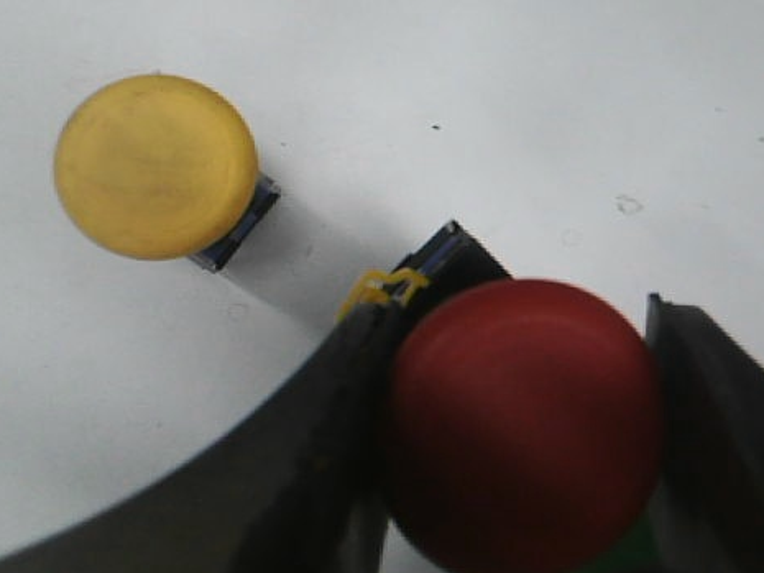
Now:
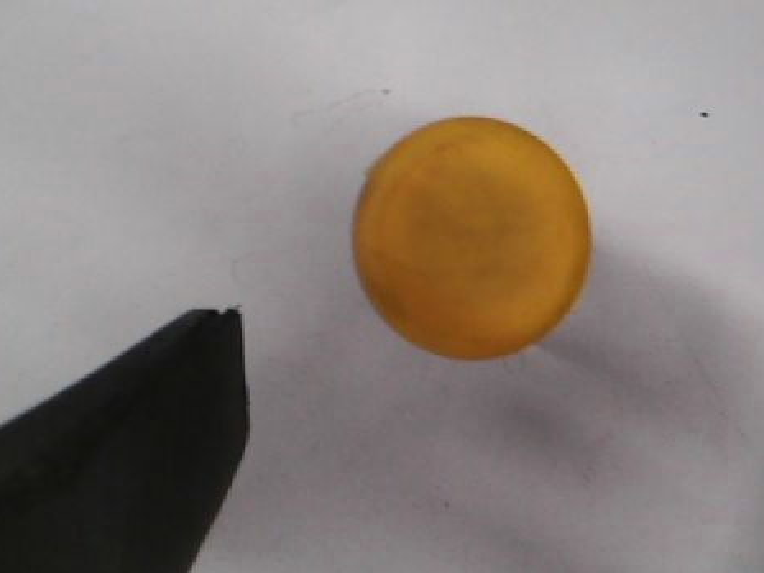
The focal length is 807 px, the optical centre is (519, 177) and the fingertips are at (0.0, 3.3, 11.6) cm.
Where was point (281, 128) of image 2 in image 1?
[56, 90]
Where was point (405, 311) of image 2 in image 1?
[86, 213]
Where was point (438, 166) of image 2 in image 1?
[131, 108]
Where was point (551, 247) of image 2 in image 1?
[215, 179]
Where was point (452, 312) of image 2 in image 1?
[125, 218]
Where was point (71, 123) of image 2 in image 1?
out of view
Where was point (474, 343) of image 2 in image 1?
[139, 244]
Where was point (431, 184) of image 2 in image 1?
[123, 120]
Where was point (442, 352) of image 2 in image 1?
[113, 248]
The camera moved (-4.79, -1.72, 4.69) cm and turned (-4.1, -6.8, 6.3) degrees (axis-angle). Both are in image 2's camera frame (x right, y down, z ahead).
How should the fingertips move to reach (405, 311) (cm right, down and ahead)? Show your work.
In image 1: (86, 213)
Lens distortion: small
Without the rotation = (86, 213) rotated by (4.1, 6.8, -6.3) degrees = (206, 194)
Shift in x = 206 - 405 = -199 px
Pixels from centre = 206 - 519 = -313 px
Depth = (focal length * move right - pixels from centre * move ahead) / shift = (807 * (-4.79) - (-313) * 4.69) / (-199) = (-3865.53 - (-1467.97)) / (-199) = -2397.56 / (-199) = 12.0 cm
Right of the camera = (x - centre x) * depth / focal length = (405 - 519) * 12.0 / 807 = -1.7 cm
Down from the camera = (y - centre y) * depth / focal length = (311 - 177) * 12.0 / 807 = 2.0 cm
Offset = (right, down, depth) - fingertips = (-1.7, 2.0, 12.0) - (0.0, 3.3, 11.6) = (-1.7, -1.3, 0.4) cm
Would closing now pinch that exact spot? maybe
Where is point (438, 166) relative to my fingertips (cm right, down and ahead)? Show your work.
In image 1: (131, 108)
Lens distortion: small
Without the rotation = (131, 108) rotated by (4.1, 6.8, -6.3) degrees = (233, 90)
Shift in x = 233 - 438 = -205 px
Pixels from centre = 233 - 519 = -286 px
Depth = (focal length * move right - pixels from centre * move ahead) / shift = (807 * (-4.79) - (-286) * 4.69) / (-205) = (-3865.53 - (-1341.34)) / (-205) = -2524.19 / (-205) = 12.3 cm
Right of the camera = (x - centre x) * depth / focal length = (438 - 519) * 12.3 / 807 = -1.2 cm
Down from the camera = (y - centre y) * depth / focal length = (166 - 177) * 12.3 / 807 = -0.2 cm
Offset = (right, down, depth) - fingertips = (-1.2, -0.2, 12.3) - (0.0, 3.3, 11.6) = (-1.2, -3.5, 0.7) cm
Would closing now pinch that exact spot? no
